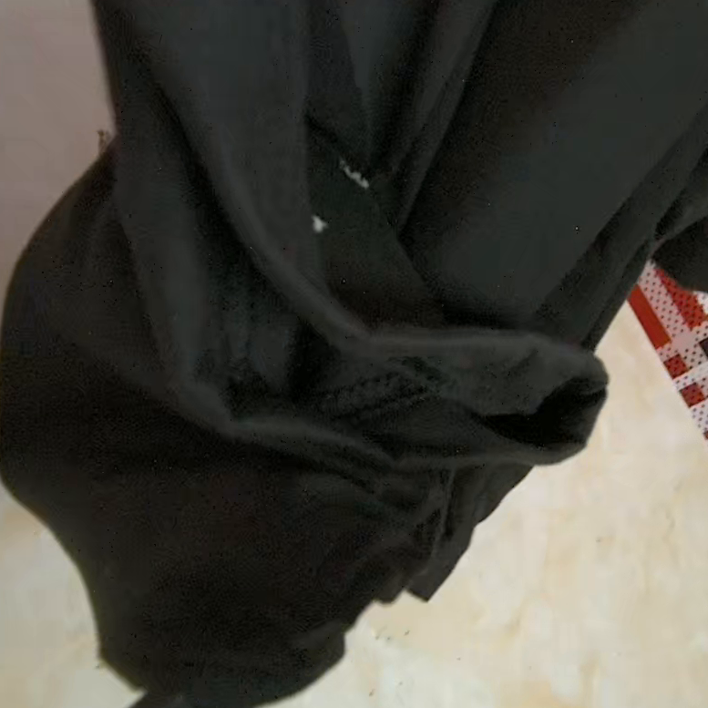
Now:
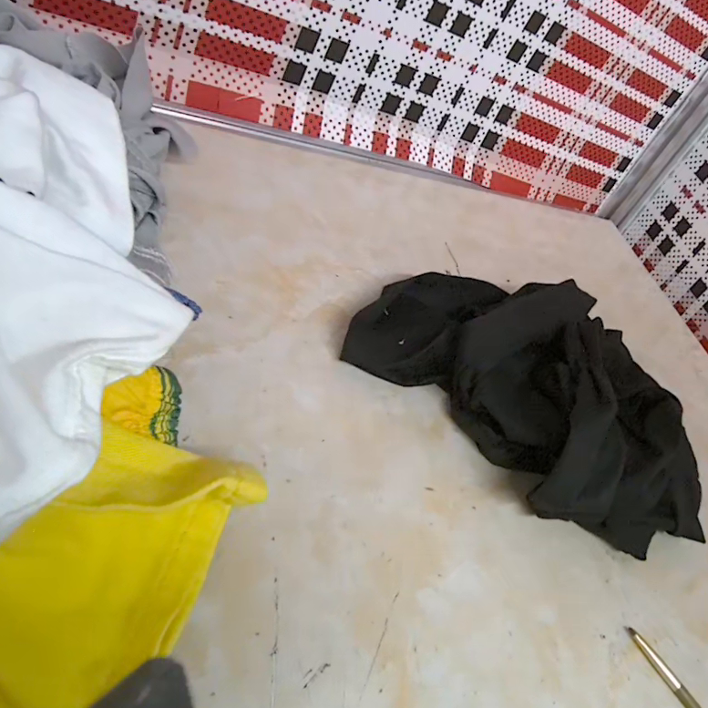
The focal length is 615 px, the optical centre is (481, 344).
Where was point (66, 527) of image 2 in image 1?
out of view
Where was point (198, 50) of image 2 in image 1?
out of view
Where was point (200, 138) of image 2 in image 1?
out of view
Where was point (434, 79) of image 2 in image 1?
out of view
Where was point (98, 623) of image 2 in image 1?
out of view
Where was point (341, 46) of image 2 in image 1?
out of view
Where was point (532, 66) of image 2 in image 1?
out of view
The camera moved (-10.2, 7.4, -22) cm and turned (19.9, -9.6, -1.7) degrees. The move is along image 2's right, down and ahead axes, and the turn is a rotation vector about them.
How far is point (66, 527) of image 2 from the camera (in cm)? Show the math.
Same point in image 1: out of view, so can't triangulate
Depth ≈ 26.1 cm
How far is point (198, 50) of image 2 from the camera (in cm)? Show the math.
Same point in image 1: out of view, so can't triangulate
Depth ≈ 53.5 cm
